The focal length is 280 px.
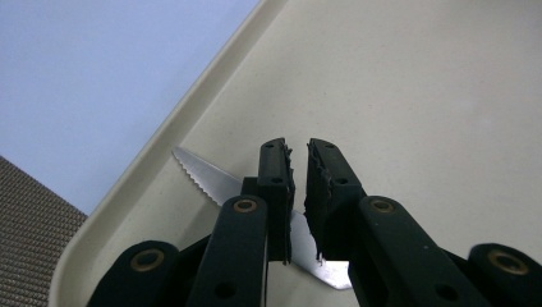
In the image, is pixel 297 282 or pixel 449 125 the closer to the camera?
pixel 297 282

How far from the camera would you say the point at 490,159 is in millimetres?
145

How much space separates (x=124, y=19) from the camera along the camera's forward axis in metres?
0.166

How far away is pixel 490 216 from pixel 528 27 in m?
0.128

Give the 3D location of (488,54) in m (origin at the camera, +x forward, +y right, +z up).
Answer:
(0.166, 0.131, 0.060)

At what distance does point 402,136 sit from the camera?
14.6cm

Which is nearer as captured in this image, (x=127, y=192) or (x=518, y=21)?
(x=127, y=192)

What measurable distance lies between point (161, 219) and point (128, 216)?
0.015m

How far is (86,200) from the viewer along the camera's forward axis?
132 millimetres

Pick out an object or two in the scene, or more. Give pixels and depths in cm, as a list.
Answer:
- blade (205,175): 13.3 cm

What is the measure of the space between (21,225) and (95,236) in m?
0.042

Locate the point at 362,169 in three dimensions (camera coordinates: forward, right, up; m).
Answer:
(0.139, 0.046, -0.008)

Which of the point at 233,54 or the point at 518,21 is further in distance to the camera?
the point at 518,21

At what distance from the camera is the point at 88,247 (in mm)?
115

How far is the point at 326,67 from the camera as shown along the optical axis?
15.7cm

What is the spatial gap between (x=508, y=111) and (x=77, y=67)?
243 mm

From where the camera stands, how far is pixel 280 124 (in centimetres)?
14.4

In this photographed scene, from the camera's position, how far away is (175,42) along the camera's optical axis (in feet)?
0.532
